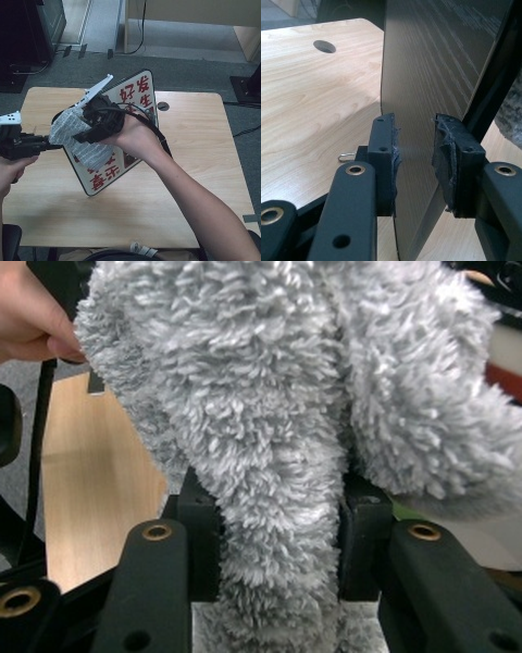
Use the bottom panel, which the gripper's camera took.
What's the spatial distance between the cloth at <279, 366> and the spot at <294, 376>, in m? roughly 0.004 m
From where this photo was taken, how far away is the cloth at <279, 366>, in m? Close to 0.071 m.
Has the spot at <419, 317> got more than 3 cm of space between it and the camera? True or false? True
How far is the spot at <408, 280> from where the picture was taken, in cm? Somewhere near 6.7 cm.
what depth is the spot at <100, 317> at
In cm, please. About 7.9 cm.
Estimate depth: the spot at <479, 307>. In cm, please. I'd say 6.7 cm.
